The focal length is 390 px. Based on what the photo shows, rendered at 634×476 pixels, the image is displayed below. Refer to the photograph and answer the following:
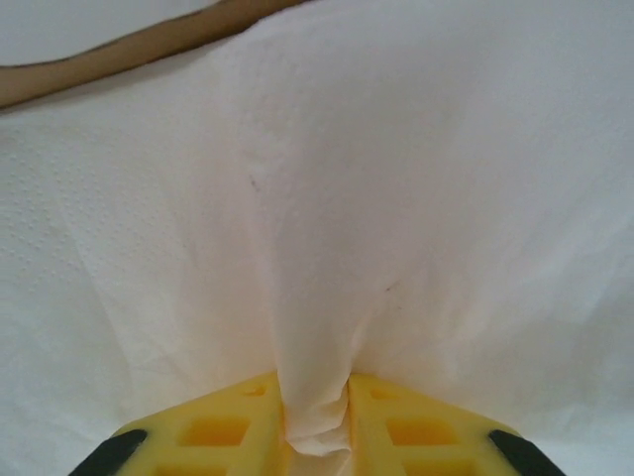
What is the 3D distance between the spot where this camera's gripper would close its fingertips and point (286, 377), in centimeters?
1.4

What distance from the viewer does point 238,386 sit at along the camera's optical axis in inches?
3.18

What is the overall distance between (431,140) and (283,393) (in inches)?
2.26

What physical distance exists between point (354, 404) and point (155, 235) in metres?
0.05

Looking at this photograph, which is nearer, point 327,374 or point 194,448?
point 194,448

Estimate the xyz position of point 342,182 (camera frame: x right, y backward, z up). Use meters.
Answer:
(0.005, -0.072, 0.011)

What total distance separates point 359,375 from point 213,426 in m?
0.03

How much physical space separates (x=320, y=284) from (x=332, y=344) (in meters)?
0.01

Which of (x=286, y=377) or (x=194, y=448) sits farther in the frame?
(x=286, y=377)

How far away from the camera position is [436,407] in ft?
0.24

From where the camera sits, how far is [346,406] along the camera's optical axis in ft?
0.29

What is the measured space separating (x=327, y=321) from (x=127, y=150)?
2.07 inches

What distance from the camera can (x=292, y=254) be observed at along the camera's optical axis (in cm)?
7.6

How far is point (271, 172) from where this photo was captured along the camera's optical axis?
0.230 feet

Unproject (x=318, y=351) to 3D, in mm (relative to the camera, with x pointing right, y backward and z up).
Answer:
(0, -83, -24)

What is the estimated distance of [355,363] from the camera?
88 mm

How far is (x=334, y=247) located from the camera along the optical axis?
7.7 centimetres

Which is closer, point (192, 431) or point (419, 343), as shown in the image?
point (192, 431)

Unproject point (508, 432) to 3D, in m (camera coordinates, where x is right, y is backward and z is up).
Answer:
(0.031, -0.063, -0.031)

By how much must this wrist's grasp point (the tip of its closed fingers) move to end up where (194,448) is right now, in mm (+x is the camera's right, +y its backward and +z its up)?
(-19, 34, 5)

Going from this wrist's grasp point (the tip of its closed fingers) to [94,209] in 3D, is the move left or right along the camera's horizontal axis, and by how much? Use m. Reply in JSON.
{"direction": "left", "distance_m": 0.045}

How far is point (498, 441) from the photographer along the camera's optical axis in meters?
0.06

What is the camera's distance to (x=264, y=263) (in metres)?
0.08
